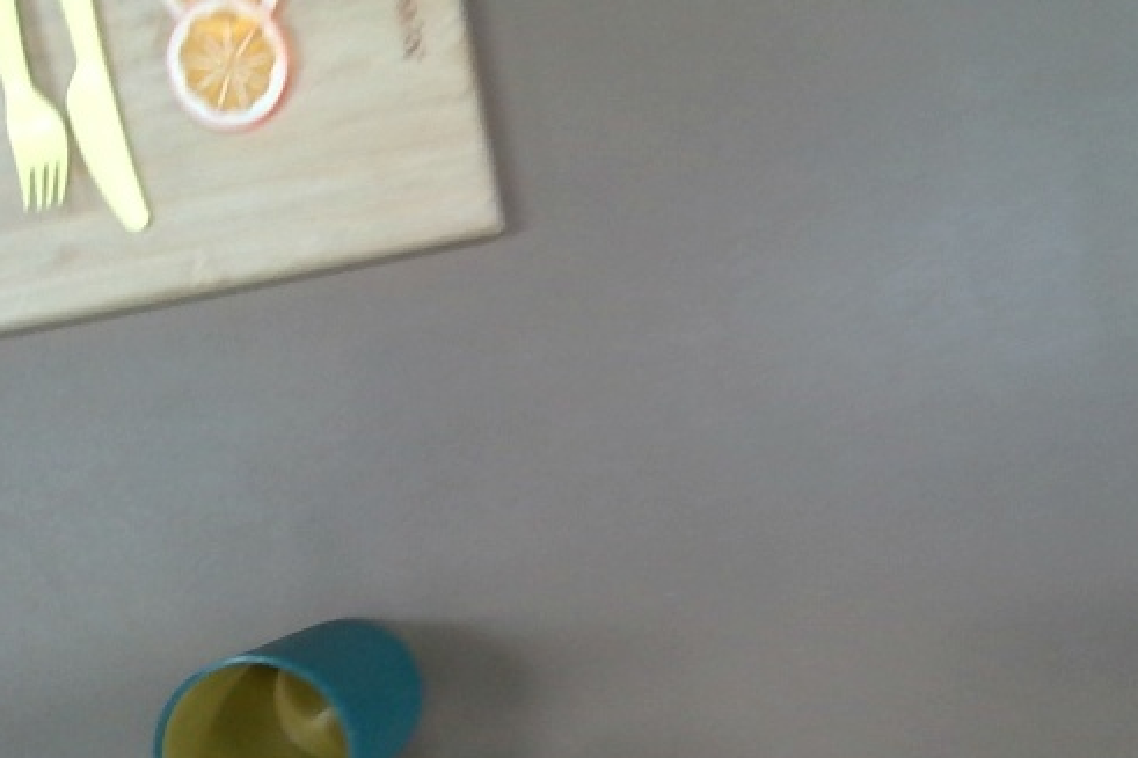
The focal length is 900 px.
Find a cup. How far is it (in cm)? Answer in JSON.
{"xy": [293, 724], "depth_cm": 44.0}
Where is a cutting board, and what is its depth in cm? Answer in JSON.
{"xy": [369, 168], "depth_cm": 41.6}
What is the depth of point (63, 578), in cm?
44.3
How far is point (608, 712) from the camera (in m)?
0.441
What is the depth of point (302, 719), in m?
0.440
